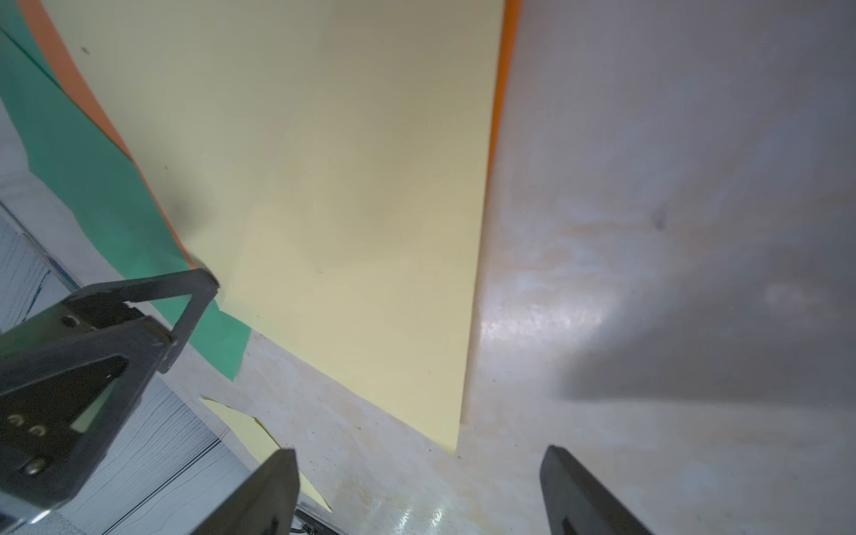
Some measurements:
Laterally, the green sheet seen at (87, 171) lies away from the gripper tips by nine inches to the left.
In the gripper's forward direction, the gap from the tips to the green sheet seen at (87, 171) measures six inches.
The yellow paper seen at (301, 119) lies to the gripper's left.
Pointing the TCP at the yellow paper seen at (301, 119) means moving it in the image up.
